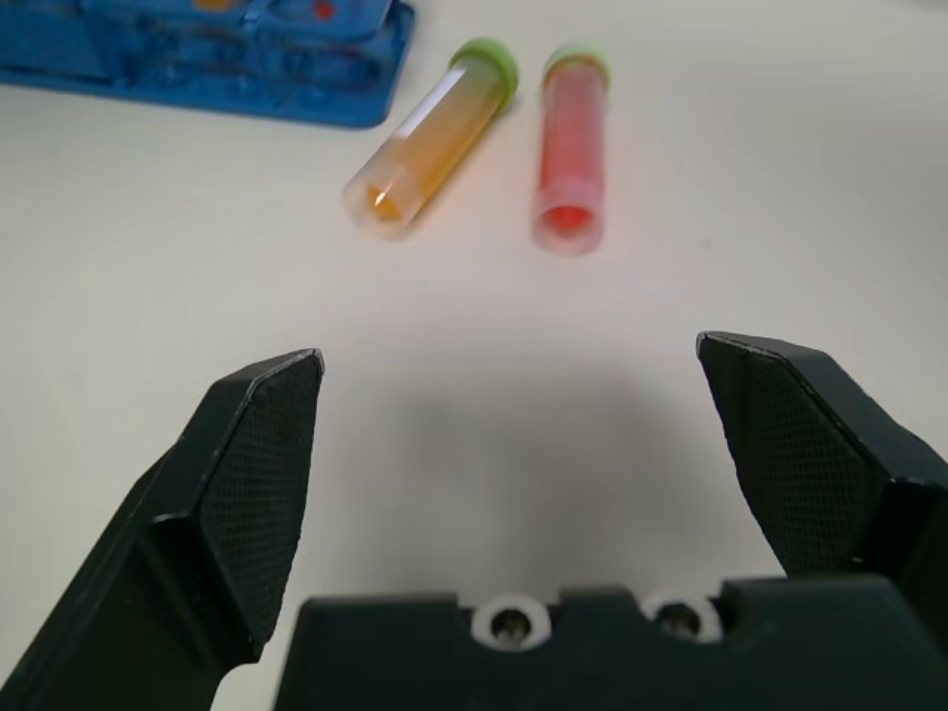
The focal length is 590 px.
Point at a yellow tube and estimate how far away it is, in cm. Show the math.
Location: (433, 138)
Opposite edges: (407, 116), (461, 160)
Size in pixels = sqrt((461 - 407)**2 + (160 - 116)**2) = 70 px
Physical size ~ 2.8 cm
Distance = focal length * physical size / size in pixels = 590 * 2.8 / 70 = 23.6 cm
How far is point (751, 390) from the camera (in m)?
0.085
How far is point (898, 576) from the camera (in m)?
0.062
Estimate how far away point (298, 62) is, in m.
0.253
